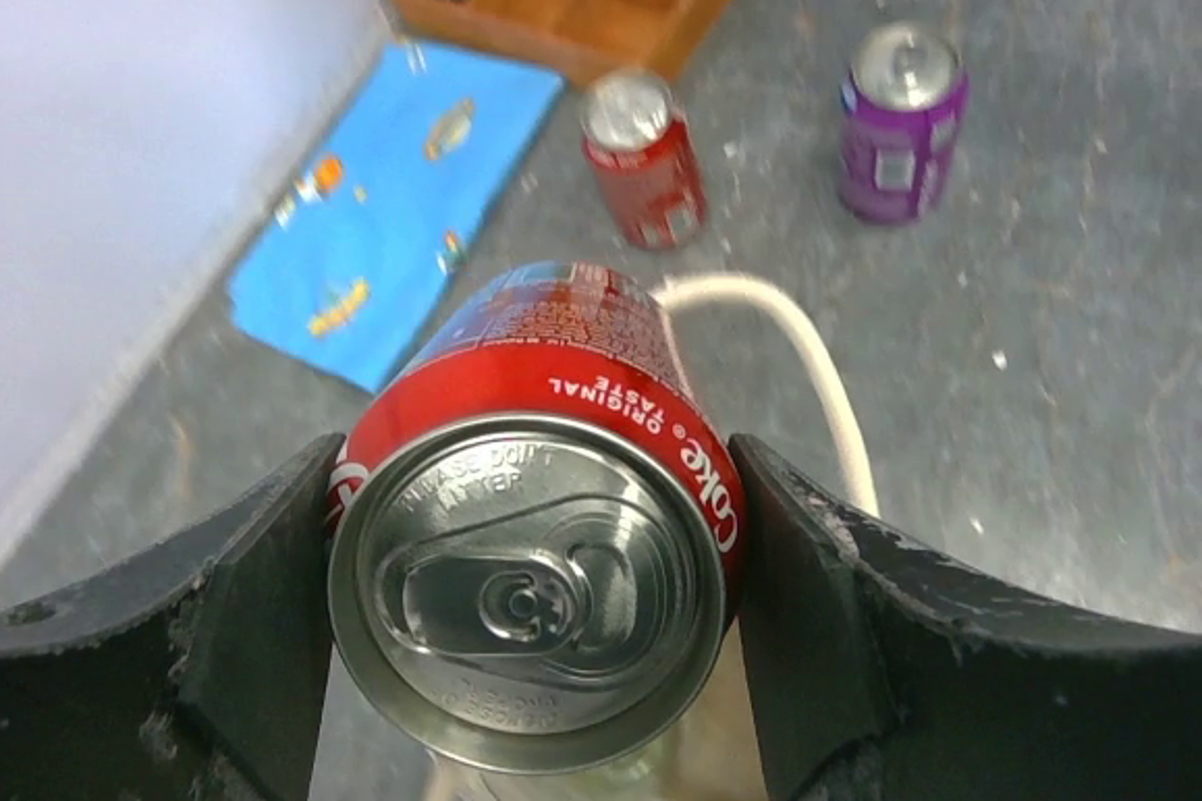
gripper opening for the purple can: 6.2 cm.
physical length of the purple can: 11.9 cm.
